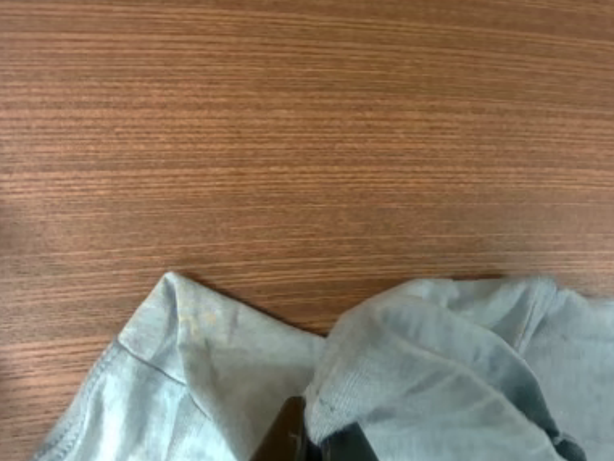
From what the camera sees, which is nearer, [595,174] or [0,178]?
[0,178]

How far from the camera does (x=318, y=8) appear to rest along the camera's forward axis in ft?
0.80

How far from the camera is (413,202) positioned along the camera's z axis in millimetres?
239

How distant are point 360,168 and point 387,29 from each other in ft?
0.23

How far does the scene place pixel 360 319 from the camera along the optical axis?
221mm

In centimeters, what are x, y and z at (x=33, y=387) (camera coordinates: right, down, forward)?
(-10.6, 6.1, 20.3)

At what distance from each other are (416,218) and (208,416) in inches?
4.85

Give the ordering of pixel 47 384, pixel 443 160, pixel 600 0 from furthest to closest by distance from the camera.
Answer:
pixel 600 0 > pixel 443 160 > pixel 47 384

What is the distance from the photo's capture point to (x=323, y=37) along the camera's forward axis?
24.1cm

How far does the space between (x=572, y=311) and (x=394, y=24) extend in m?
0.16

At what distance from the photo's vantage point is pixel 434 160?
0.24 metres

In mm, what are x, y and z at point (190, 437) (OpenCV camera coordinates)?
(-46, 82, 207)

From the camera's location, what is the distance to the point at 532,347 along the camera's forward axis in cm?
23.7

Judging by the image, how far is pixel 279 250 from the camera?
8.90 inches

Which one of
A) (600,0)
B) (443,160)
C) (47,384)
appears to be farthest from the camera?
(600,0)

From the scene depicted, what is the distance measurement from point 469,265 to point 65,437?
18.4cm

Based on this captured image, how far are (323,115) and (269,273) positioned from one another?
0.246 ft

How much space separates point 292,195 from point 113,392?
108mm

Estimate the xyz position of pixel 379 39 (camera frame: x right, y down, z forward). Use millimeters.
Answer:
(34, -90, 246)

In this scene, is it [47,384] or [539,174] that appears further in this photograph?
[539,174]

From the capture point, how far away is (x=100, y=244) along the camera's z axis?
0.703ft

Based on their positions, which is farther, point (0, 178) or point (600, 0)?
point (600, 0)

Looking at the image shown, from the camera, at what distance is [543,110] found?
0.26m
